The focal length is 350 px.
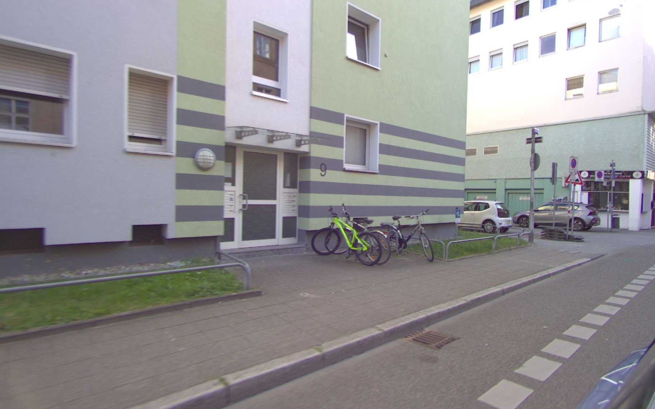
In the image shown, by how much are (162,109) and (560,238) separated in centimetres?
1456

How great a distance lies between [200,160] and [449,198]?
339 inches

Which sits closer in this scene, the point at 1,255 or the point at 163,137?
the point at 1,255

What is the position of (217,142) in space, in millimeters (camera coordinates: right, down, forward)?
(-2099, -1147, 6787)

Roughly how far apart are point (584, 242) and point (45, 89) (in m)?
15.6

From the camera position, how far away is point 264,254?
24.7 feet

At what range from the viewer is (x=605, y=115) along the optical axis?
20.6 m

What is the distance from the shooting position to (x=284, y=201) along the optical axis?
8.33 metres

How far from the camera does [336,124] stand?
8.72m

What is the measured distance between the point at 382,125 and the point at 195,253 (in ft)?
19.4

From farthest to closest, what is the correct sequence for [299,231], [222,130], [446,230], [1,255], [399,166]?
[446,230] → [399,166] → [299,231] → [222,130] → [1,255]

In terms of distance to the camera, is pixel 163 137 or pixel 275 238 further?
pixel 275 238

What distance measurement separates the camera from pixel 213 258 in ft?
20.3

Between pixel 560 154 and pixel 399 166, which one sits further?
pixel 560 154

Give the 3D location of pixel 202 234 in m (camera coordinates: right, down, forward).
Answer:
(-2.40, 0.56, 6.79)

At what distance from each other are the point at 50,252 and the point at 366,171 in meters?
6.82

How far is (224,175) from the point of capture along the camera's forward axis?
22.5ft

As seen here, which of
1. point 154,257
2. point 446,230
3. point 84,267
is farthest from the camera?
point 446,230

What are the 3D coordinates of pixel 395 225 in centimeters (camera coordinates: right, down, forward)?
(166, 51, 868)

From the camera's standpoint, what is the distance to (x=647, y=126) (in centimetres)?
1929

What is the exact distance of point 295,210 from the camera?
854 centimetres

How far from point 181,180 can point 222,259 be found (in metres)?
1.67

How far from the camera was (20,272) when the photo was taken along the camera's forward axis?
5136 millimetres
